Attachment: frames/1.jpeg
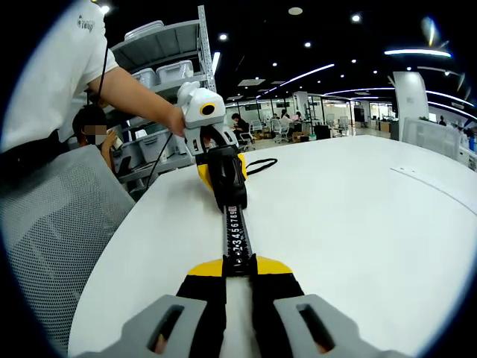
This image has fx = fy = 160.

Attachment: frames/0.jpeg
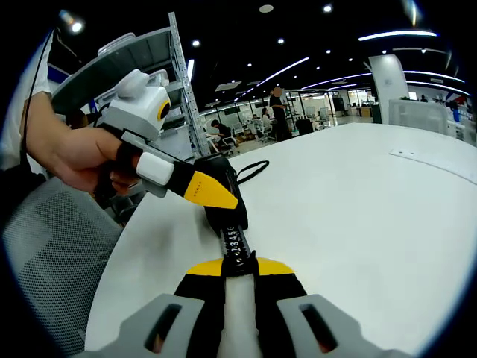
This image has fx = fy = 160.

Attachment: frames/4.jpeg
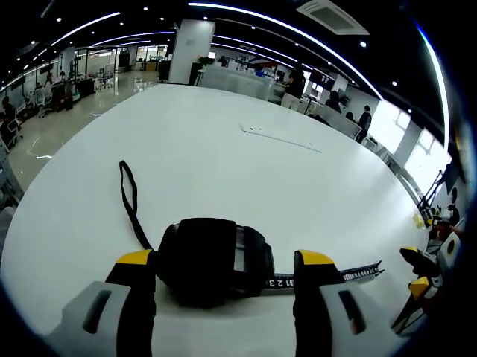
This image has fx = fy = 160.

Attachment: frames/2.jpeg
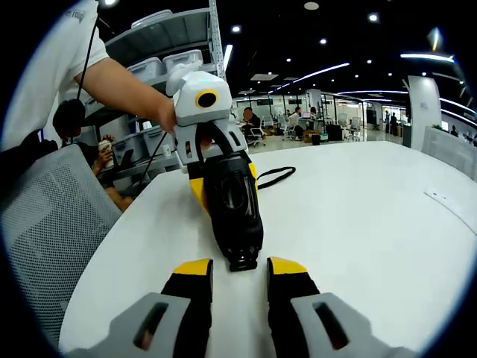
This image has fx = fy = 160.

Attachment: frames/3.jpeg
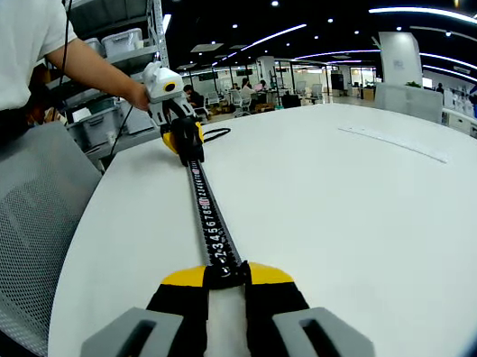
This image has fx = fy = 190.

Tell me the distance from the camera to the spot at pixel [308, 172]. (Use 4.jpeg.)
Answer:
That's 34.4 cm.
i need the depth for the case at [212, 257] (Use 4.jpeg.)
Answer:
7.5 cm, roughly.
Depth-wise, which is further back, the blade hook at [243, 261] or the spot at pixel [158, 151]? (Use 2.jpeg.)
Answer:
My answer is the spot at pixel [158, 151].
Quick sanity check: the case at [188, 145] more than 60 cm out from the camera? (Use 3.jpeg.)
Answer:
nope
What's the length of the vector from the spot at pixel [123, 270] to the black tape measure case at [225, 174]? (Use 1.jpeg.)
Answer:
Straight line: 18.0 cm.
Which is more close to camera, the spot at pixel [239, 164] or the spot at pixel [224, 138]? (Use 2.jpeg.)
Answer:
the spot at pixel [239, 164]
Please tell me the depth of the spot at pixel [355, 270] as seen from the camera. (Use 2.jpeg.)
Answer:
Looks like 9.3 cm.
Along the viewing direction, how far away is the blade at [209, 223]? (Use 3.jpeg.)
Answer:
The blade at [209, 223] sits about 16.1 cm away.
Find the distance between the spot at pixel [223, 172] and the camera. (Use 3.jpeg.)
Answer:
28.9 cm or so.
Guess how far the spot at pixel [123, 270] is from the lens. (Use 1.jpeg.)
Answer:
The spot at pixel [123, 270] sits about 12.1 cm away.
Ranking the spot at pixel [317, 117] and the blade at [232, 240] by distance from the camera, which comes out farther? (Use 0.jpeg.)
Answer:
I think the spot at pixel [317, 117].
